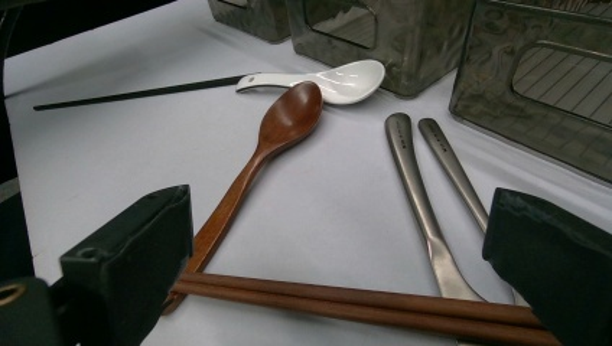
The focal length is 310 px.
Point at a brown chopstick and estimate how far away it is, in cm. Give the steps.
Pixel: (485, 322)
Edge pixels: (365, 322), (369, 292)
Size in pixels = √((369 - 365)² + (322 - 292)²) = 30 px
Actual size ≈ 1.2 cm
Distance = focal length · actual size / size in pixels = 310 · 1.2 / 30 = 12.4 cm
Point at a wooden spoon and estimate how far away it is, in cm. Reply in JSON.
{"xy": [289, 120], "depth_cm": 21.9}
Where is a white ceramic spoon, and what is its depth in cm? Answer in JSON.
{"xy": [347, 82], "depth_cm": 24.1}
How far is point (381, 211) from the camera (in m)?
0.173
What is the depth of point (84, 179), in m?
0.233
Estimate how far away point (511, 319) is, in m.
0.115
